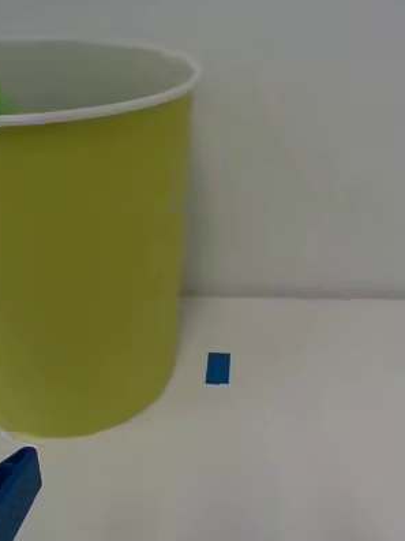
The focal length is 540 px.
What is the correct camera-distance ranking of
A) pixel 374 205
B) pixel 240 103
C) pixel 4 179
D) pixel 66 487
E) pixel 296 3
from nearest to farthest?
pixel 4 179
pixel 66 487
pixel 296 3
pixel 240 103
pixel 374 205

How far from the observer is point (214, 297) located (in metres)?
0.53

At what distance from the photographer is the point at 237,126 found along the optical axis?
17.16 inches

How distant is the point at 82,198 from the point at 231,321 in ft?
0.82

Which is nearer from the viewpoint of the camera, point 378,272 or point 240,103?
point 240,103

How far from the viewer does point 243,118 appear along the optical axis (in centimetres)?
43.2

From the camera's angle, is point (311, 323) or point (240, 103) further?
point (311, 323)

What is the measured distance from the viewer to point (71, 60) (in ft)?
1.33

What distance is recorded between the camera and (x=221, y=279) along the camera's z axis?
0.52 metres

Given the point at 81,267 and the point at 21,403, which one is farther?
the point at 21,403

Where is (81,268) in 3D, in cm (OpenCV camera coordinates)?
(-6.6, -0.1, 30.0)

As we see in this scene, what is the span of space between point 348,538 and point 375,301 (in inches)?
10.36

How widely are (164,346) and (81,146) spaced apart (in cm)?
18.0

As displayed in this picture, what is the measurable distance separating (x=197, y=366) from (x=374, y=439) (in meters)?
0.15

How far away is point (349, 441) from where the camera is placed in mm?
371

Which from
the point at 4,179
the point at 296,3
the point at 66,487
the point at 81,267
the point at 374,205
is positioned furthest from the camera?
the point at 374,205

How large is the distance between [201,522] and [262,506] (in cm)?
4.0

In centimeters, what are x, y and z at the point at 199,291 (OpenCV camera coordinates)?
(-0.2, 2.1, 53.1)

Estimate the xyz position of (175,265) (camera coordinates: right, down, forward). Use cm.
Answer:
(-1.8, -0.3, 36.5)

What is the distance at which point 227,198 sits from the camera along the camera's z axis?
0.47m

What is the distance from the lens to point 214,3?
0.39 m

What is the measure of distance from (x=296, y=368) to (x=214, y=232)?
0.14 meters

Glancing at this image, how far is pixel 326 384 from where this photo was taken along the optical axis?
0.42 m
